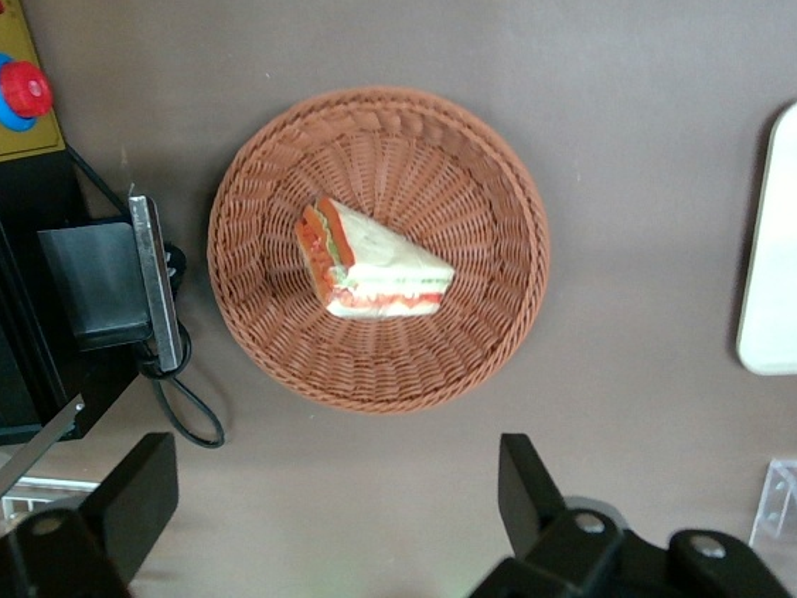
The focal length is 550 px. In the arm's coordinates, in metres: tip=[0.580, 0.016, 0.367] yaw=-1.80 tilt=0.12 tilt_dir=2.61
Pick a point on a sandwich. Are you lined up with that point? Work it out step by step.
Sandwich: pixel (373, 265)
Going straight down, the gripper lands at: (378, 227)
Error right in the picture ≈ -0.002 m
Error up in the picture ≈ -0.017 m
Picture right, in the arm's axes = (cos(yaw), sin(yaw)) = (cos(-1.80), sin(-1.80)) = (-0.227, -0.974)
Picture up, in the arm's axes = (-sin(yaw), cos(yaw)) = (0.974, -0.227)
Move = error right · picture right + error up · picture up = -0.002 · (-0.227, -0.974) + (-0.017) · (0.974, -0.227) = (-0.016, 0.006) m
Goal = tip + move = (0.580, 0.016) + (-0.016, 0.006) = (0.564, 0.022) m
Length of the move = √((-0.016)² + 0.006²) = 0.017 m
Lined up (within 0.02 m)? 0.017 < 0.02, so yes
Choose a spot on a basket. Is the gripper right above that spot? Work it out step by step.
Basket: pixel (493, 201)
Going straight down, the gripper lands at: (378, 227)
Error right in the picture ≈ 0.101 m
Error up in the picture ≈ 0.013 m
Picture right, in the arm's axes = (cos(yaw), sin(yaw)) = (cos(-1.80), sin(-1.80)) = (-0.227, -0.974)
Picture up, in the arm's axes = (-sin(yaw), cos(yaw)) = (0.974, -0.227)
Move = error right · picture right + error up · picture up = 0.101 · (-0.227, -0.974) + 0.013 · (0.974, -0.227) = (-0.010, -0.101) m
Goal = tip + move = (0.580, 0.016) + (-0.010, -0.101) = (0.570, -0.085) m
Length of the move = √((-0.010)² + (-0.101)²) = 0.101 m
Lined up (within 0.02 m)? 0.101 ≥ 0.02, so no
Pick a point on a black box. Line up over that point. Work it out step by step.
Black box: pixel (104, 284)
Going straight down, the gripper lands at: (378, 227)
Error right in the picture ≈ -0.242 m
Error up in the picture ≈ -0.050 m
Picture right, in the arm's axes = (cos(yaw), sin(yaw)) = (cos(-1.80), sin(-1.80)) = (-0.227, -0.974)
Picture up, in the arm's axes = (-sin(yaw), cos(yaw)) = (0.974, -0.227)
Move = error right · picture right + error up · picture up = -0.242 · (-0.227, -0.974) + (-0.050) · (0.974, -0.227) = (0.006, 0.247) m
Goal = tip + move = (0.580, 0.016) + (0.006, 0.247) = (0.586, 0.263) m
Length of the move = √(0.006² + 0.247²) = 0.247 m
Lined up already (within 0.02 m)? 0.247 ≥ 0.02, so no
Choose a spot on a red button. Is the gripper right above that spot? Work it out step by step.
Red button: pixel (14, 91)
Going straight down, the gripper lands at: (378, 227)
Error right in the picture ≈ -0.273 m
Error up in the picture ≈ 0.111 m
Picture right, in the arm's axes = (cos(yaw), sin(yaw)) = (cos(-1.80), sin(-1.80)) = (-0.227, -0.974)
Picture up, in the arm's axes = (-sin(yaw), cos(yaw)) = (0.974, -0.227)
Move = error right · picture right + error up · picture up = -0.273 · (-0.227, -0.974) + 0.111 · (0.974, -0.227) = (0.170, 0.241) m
Goal = tip + move = (0.580, 0.016) + (0.170, 0.241) = (0.750, 0.257) m
Length of the move = √(0.170² + 0.241²) = 0.295 m
Lined up (within 0.02 m)? 0.295 ≥ 0.02, so no
